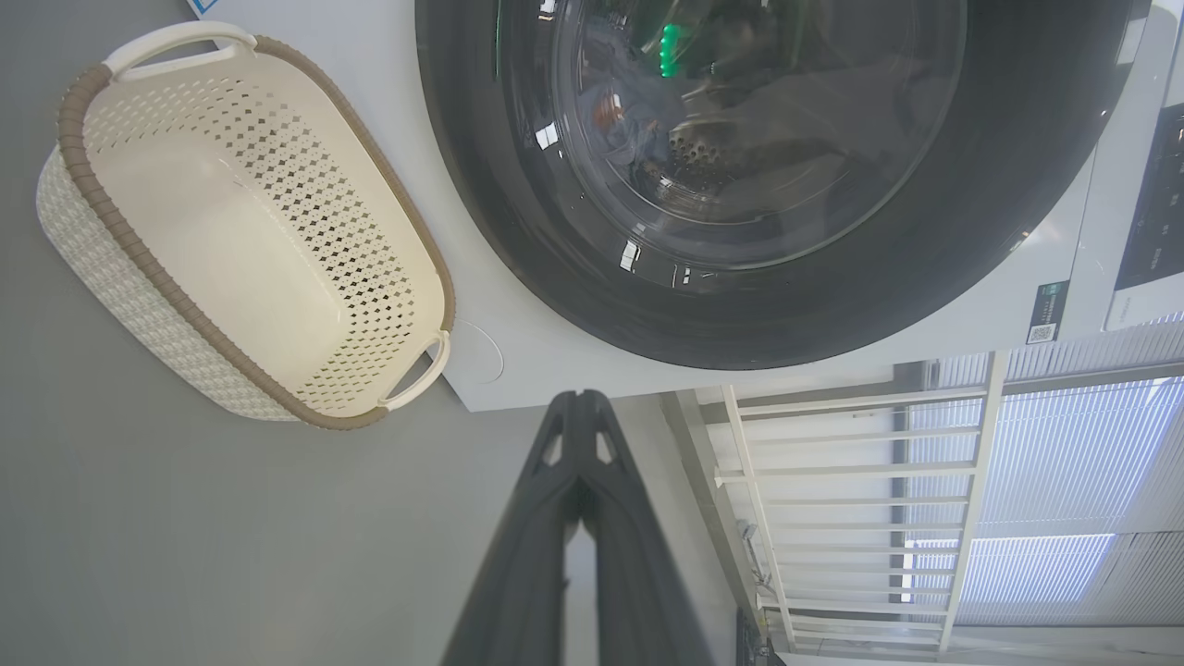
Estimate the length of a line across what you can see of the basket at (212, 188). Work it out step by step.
Real span ≈ 29.1 cm
Edge pixels: (111, 54), (382, 416)
Span in pixels = √((382 − 111)² + (416 − 54)²) = 452 px
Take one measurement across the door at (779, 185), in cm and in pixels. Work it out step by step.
Real span ≈ 44.4 cm
Edge pixels: (454, 185), (1068, 185)
Span in pixels = 1068 − 454 = 614 px
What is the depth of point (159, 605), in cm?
31.1
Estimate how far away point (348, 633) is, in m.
0.440
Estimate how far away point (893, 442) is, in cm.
157.0
